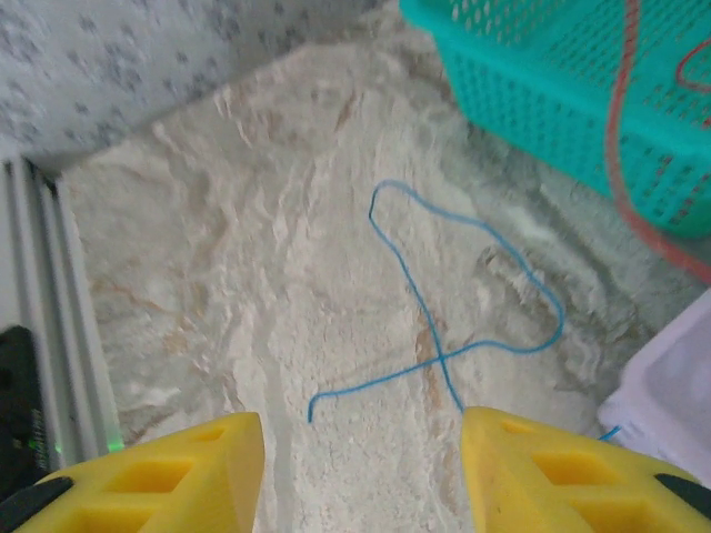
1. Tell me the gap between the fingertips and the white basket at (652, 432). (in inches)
Around 5.0 inches, I'd say.
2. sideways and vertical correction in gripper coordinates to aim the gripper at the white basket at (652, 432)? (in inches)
The gripper should go 4.2 inches right and 2.0 inches down.
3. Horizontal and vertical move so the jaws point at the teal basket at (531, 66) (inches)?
Shift 3.5 inches right and 2.8 inches up.
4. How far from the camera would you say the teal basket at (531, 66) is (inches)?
It's roughly 8.7 inches from the lens.
